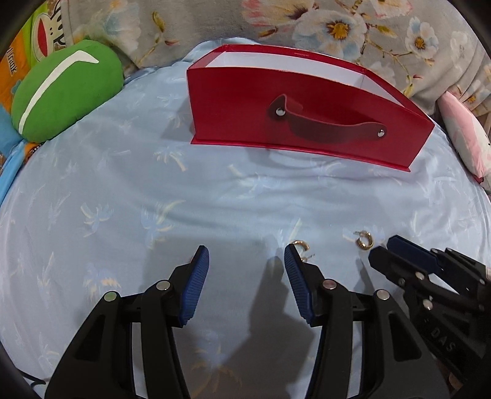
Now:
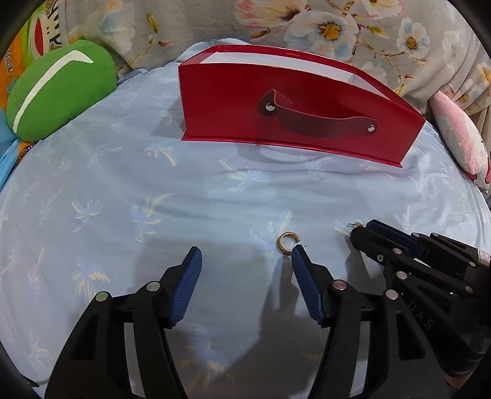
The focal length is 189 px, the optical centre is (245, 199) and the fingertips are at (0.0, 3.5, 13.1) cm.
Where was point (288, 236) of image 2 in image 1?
[298, 244]
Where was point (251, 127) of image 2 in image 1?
[261, 131]
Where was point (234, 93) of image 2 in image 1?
[244, 97]
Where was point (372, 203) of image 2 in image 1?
[380, 210]
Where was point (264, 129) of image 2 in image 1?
[273, 134]
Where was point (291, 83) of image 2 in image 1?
[301, 87]
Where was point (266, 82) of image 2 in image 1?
[276, 87]
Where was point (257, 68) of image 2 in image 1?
[266, 72]
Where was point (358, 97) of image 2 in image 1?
[368, 102]
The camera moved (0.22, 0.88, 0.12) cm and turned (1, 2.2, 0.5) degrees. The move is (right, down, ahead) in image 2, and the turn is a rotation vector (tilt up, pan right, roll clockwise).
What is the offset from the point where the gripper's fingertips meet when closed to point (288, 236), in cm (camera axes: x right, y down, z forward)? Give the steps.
Match in image 1: (298, 244)
Lens distortion: small
Corrected for the turn = (298, 244) rotated by (-1, -2.2, -0.5) degrees = (291, 247)
Parallax in y = 247 - 236 = 11 px
Pixels from centre = 247 - 199 = 48 px
Depth = (focal length * move down - pixels from centre * move ahead) / parallax = (189 * 0.88 - 48 * 0.12) / 11 = (166.32 - 5.76) / 11 = 160.56 / 11 = 14.6 cm
Right of the camera = (x - centre x) * depth / focal length = (288 - 245) * 14.6 / 189 = 3.3 cm
Down from the camera = (y - centre y) * depth / focal length = (236 - 199) * 14.6 / 189 = 2.9 cm
Offset = (right, down, depth) - fingertips = (3.3, 2.9, 14.6) - (0.0, 3.5, 13.1) = (3.3, -0.6, 1.5) cm
Would closing now pinch that exact spot? maybe
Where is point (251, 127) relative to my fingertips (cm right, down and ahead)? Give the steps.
Match in image 1: (261, 131)
Lens distortion: small
Corrected for the turn = (261, 131) rotated by (-1, -2.2, -0.5) degrees = (253, 135)
Parallax in y = 135 - 127 = 8 px, too small to triangulate
Depth by eye ~ 20.1 cm
Right of the camera ~ 0.7 cm
Down from the camera ~ -8.0 cm
Offset = (right, down, depth) - fingertips = (0.7, -8.0, 20.1) - (0.0, 3.5, 13.1) = (0.7, -11.5, 7.0) cm
Would closing now pinch that exact spot? no
